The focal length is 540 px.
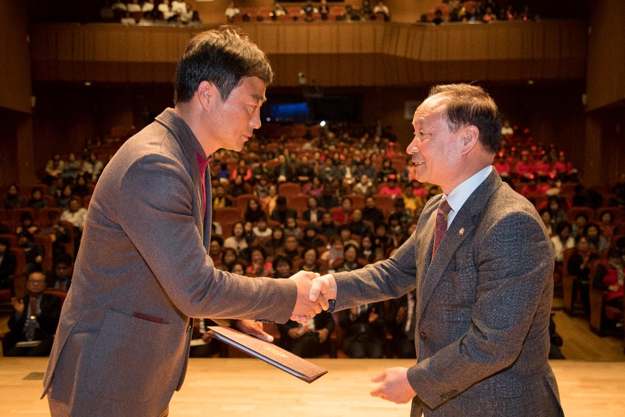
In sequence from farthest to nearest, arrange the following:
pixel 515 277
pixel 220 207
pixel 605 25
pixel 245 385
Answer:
pixel 605 25 > pixel 220 207 > pixel 245 385 > pixel 515 277

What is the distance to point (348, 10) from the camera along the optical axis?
14.8m

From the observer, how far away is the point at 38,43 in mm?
13406

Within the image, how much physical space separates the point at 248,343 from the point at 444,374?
20.5 inches

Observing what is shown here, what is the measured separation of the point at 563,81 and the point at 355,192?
7.46 metres

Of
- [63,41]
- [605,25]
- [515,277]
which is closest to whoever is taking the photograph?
[515,277]

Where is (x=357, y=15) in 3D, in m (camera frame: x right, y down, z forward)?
(1.20, -5.18, 14.62)

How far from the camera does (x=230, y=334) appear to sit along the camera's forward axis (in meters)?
1.53

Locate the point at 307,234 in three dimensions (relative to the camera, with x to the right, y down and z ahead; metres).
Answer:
(-0.06, 0.34, 7.10)

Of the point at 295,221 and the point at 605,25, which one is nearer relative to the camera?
the point at 295,221

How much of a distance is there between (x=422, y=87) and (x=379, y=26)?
4.08 m

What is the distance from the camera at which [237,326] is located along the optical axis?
5.58ft

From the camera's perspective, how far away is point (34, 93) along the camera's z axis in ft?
44.6

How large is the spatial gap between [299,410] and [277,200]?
5510 millimetres

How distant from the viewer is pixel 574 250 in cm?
615

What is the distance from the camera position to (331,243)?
6.61 meters

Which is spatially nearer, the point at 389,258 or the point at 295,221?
the point at 389,258

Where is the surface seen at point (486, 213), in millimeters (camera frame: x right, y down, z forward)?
(458, 14, 1437)

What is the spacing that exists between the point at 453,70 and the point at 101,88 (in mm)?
10419

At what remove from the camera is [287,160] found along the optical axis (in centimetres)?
1242

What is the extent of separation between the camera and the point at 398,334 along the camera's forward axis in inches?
174

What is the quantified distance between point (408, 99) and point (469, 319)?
1738 centimetres

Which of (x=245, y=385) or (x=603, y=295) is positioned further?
(x=603, y=295)
